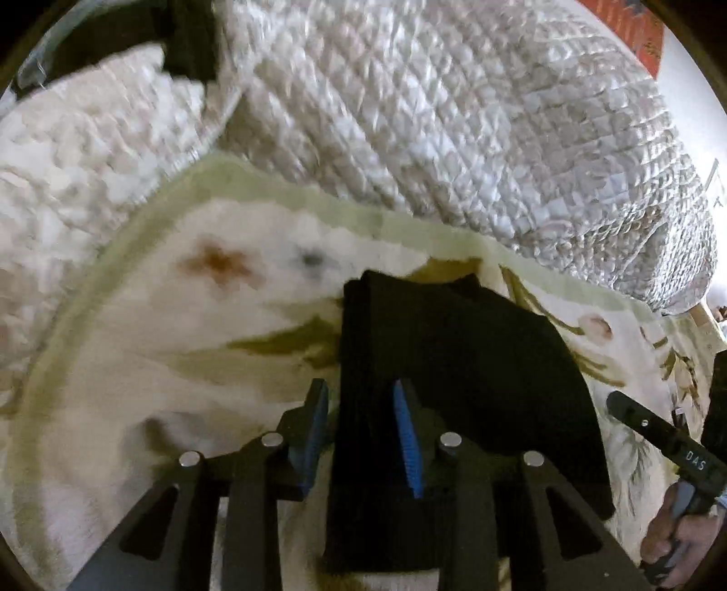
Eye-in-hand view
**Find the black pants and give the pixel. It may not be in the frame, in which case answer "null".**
x=459, y=364

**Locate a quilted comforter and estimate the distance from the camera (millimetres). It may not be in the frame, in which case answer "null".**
x=455, y=114, 279 millimeters

